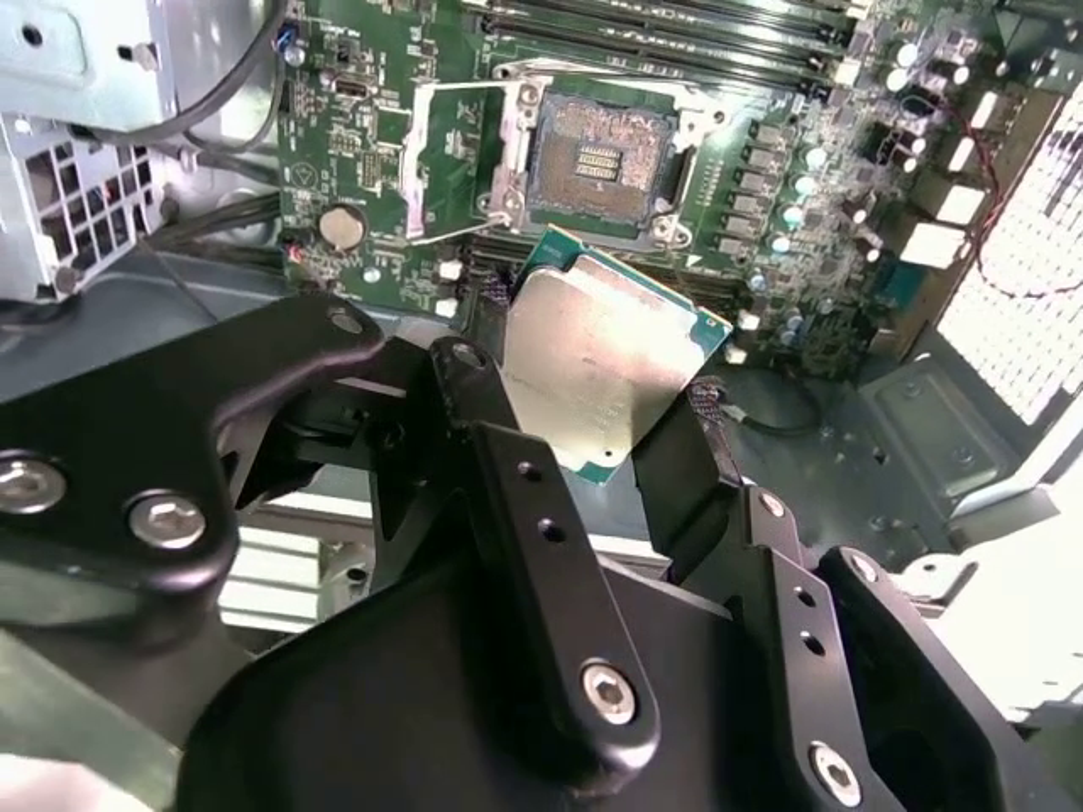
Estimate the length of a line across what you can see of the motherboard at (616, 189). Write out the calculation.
Actual span: about 31.4 cm
Opposite edges: (285, 189), (999, 189)
Apparent span = 999 - 285 = 714 px
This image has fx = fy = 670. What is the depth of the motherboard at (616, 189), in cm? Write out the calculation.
Distance from the camera = focal length * actual span / apparent span = 670 * 31.4 / 714 = 29.5 cm
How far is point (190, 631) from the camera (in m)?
0.062
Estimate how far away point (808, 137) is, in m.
0.292
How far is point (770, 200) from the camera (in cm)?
30.8
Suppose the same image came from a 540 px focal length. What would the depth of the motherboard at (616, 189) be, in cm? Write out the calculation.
Distance from the camera = focal length * actual span / apparent span = 540 * 31.4 / 714 = 23.7 cm
